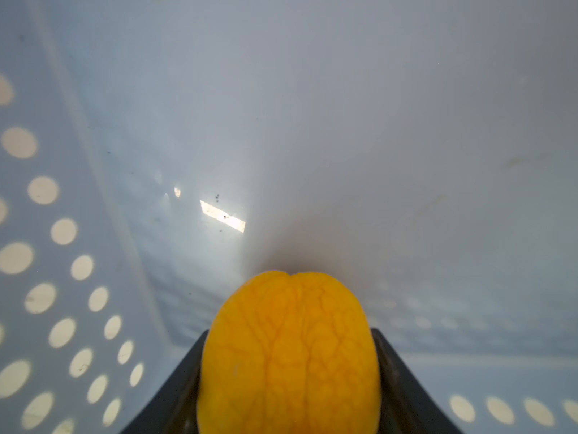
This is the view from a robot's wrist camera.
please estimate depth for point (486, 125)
roughly 7.3 cm
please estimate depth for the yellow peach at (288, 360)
roughly 6.4 cm
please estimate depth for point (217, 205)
roughly 9.5 cm
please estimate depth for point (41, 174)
roughly 8.0 cm
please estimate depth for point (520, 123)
roughly 7.2 cm
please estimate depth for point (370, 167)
roughly 8.2 cm
